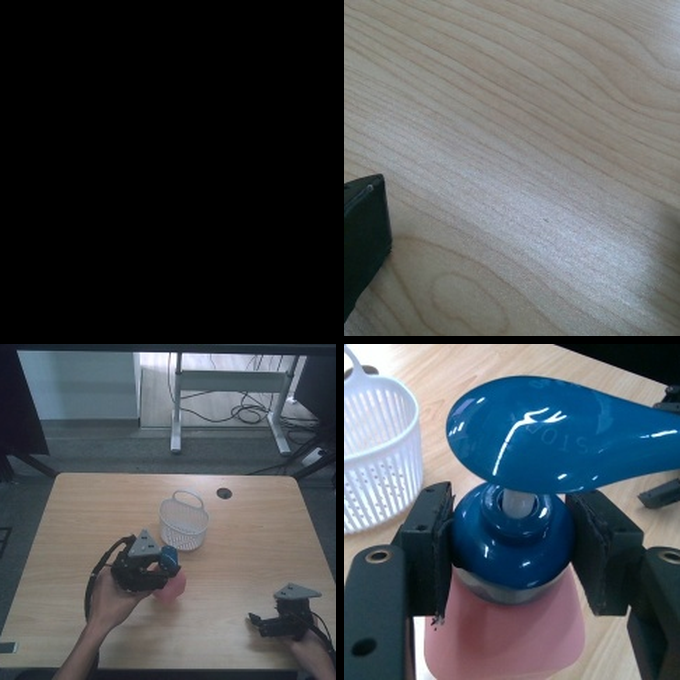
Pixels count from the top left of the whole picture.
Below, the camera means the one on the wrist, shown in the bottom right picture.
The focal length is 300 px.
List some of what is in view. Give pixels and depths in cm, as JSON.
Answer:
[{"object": "pump bottle", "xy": [522, 554], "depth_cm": 8.1}]

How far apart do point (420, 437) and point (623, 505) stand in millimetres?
211

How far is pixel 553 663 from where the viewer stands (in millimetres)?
103

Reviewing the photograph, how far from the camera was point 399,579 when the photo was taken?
0.205ft

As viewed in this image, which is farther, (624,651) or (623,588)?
(624,651)

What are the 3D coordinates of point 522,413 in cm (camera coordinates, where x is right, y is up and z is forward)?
(0.2, 1.7, 5.3)

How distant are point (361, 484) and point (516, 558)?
188mm

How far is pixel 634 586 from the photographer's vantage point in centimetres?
8.0

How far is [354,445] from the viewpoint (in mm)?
290

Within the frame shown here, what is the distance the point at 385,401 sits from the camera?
0.889ft

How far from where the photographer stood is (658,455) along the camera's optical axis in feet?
0.174

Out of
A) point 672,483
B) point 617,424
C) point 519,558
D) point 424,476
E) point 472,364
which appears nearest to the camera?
point 617,424

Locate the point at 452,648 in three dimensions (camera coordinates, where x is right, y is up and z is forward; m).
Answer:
(-0.020, -0.045, 0.098)

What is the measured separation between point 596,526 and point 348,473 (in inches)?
7.48

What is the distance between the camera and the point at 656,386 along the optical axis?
0.446 metres

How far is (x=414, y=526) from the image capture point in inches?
3.00

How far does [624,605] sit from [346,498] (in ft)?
0.718

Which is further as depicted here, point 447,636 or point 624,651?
point 624,651
